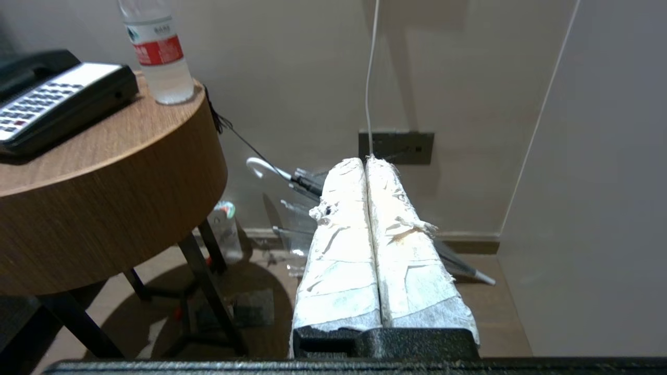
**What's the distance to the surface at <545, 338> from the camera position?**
68.5 cm

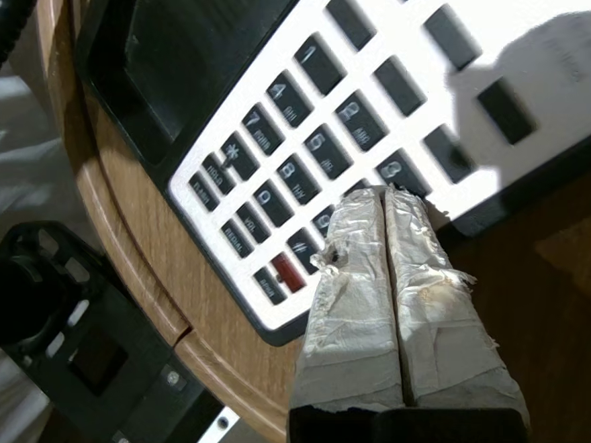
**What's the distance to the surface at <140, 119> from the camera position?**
19.4 cm

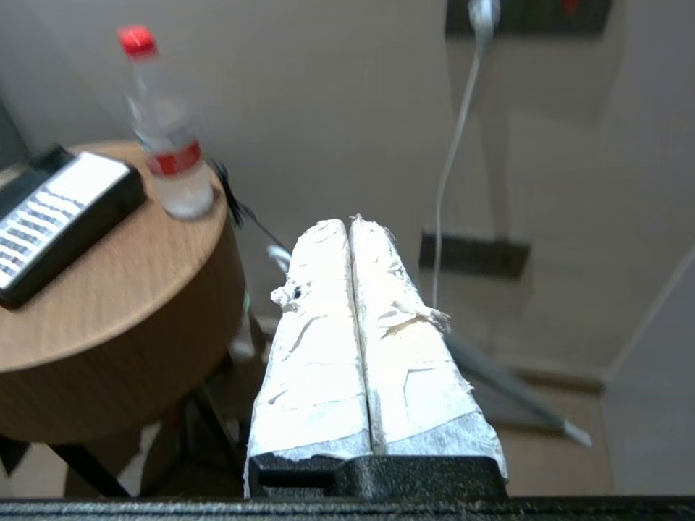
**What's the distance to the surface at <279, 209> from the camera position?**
82.6 cm

